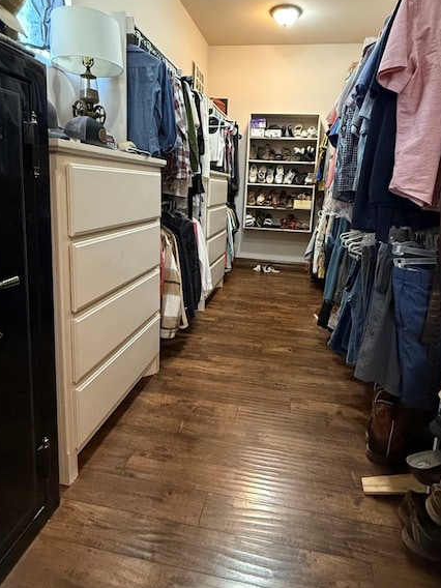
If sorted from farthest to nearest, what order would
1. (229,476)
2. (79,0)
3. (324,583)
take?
(79,0)
(229,476)
(324,583)

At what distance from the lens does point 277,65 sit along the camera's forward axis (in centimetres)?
376

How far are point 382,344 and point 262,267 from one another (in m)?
3.10

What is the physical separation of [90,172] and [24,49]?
0.37 m

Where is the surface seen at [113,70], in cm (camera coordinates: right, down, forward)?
(-54, -112, 153)

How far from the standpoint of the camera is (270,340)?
2357mm

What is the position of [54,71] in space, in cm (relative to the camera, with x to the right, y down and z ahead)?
(-83, -111, 154)

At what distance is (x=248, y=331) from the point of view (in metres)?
2.47

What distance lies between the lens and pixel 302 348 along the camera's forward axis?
7.39 feet

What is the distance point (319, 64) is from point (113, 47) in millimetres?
3296

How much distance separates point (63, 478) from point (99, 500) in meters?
0.15

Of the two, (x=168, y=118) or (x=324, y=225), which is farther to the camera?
(x=324, y=225)

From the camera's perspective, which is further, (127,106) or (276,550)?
(127,106)

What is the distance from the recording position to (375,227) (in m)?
1.24

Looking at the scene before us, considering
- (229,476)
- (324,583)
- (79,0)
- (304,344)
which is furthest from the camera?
(304,344)

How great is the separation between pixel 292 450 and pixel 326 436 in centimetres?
18

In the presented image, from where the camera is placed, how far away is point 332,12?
2.85m

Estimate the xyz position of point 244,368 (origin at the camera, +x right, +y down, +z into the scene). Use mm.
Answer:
(145, 404, 2009)

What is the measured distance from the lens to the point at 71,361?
1122 millimetres

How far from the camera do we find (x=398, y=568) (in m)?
1.04

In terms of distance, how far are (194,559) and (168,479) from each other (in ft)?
0.92

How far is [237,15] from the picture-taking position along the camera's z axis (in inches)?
119

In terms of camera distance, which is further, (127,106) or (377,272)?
(127,106)
